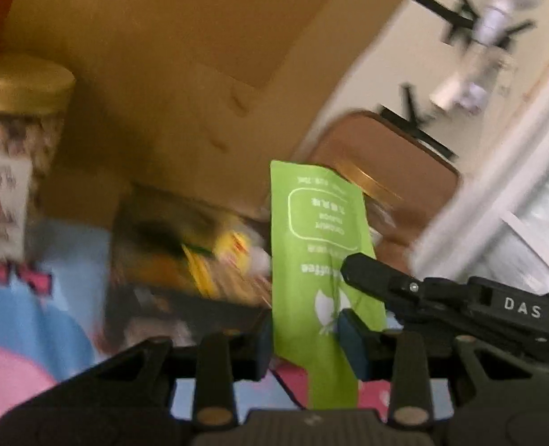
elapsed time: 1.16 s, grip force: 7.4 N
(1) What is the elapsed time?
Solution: The elapsed time is 1.16 s.
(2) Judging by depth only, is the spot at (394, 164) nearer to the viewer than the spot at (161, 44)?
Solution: nope
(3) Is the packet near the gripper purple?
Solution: No, the packet is green.
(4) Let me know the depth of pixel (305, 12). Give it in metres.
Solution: roughly 0.304 m
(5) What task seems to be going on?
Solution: Picking up a green packet.
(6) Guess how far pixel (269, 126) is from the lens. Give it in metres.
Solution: roughly 0.389 m
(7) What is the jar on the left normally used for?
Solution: It is normally used for storing things, such as food.
